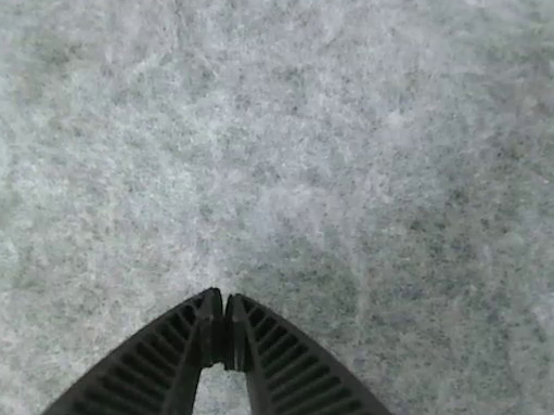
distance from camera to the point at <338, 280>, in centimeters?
approximately 14.2cm
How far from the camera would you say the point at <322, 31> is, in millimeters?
approximately 154mm
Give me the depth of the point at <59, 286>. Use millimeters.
approximately 141mm
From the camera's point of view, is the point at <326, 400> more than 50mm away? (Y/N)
Y
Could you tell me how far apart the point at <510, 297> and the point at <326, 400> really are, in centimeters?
approximately 7.7cm
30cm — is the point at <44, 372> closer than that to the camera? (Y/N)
Y
